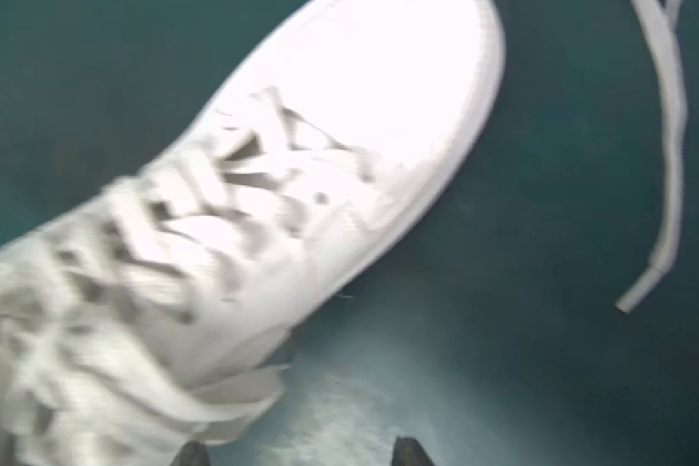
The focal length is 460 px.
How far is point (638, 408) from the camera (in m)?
0.167
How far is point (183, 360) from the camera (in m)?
0.138
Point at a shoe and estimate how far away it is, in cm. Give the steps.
Pixel: (140, 305)
Endpoints: (67, 213), (245, 426)
Apparent size = sqrt((245 - 67)^2 + (426 - 213)^2) = 278 px
Real size: about 8.4 cm
Depth = focal length * real size / apparent size = 460 * 8.4 / 278 = 13.9 cm
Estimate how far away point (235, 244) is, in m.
0.143
